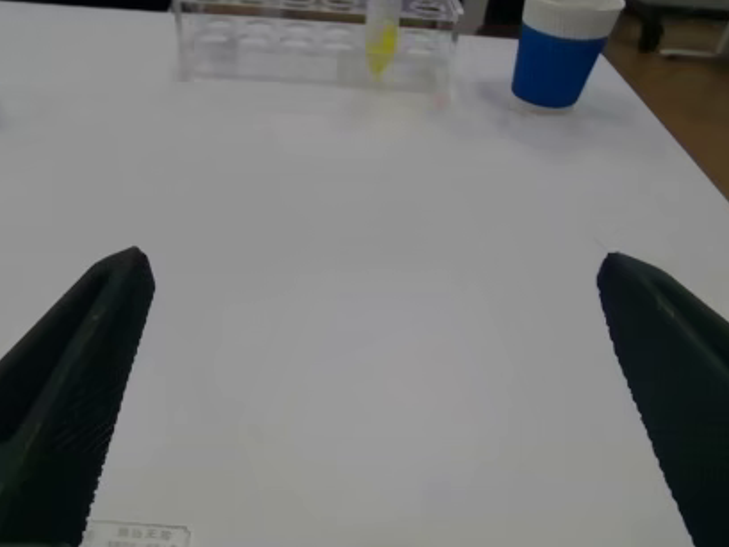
Work out how far the spot at 635,6 is from the spot at 271,45. (in cm) Number only.
294.9
Which of these two is further from the camera: the spot at 660,145, the spot at 230,401?
spot at 660,145
Camera-to-spot at 271,45 range? (in cm) Number only.
51.3
Camera-wise, the spot at 635,6 or the spot at 565,170, which is closer?
spot at 565,170
For this image, determine the depth of the spot at 603,216. (in cm) Number only.
40.6
